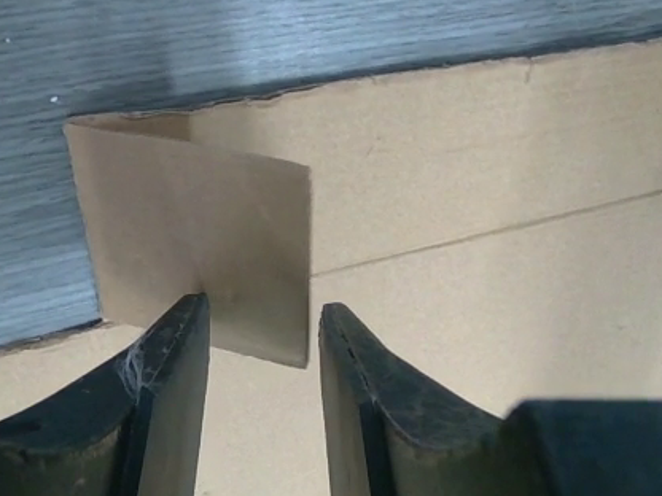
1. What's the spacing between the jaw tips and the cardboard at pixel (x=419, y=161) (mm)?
About 68 mm
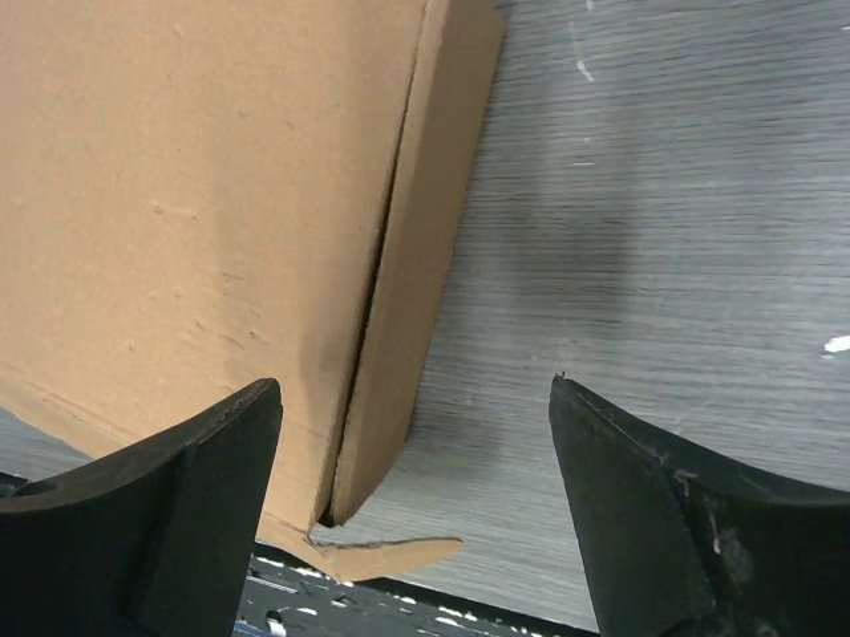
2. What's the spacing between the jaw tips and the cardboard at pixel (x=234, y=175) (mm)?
About 83 mm
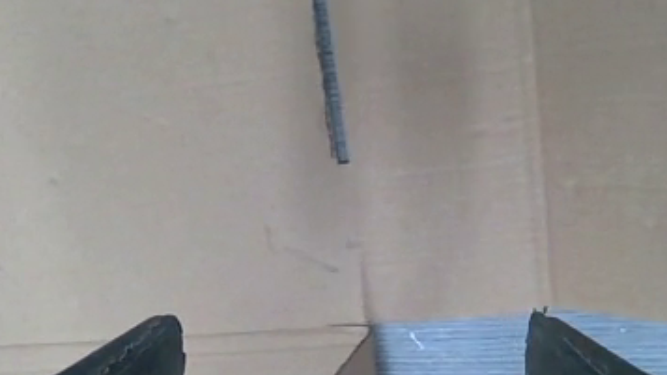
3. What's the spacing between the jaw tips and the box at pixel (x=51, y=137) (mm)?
About 170 mm
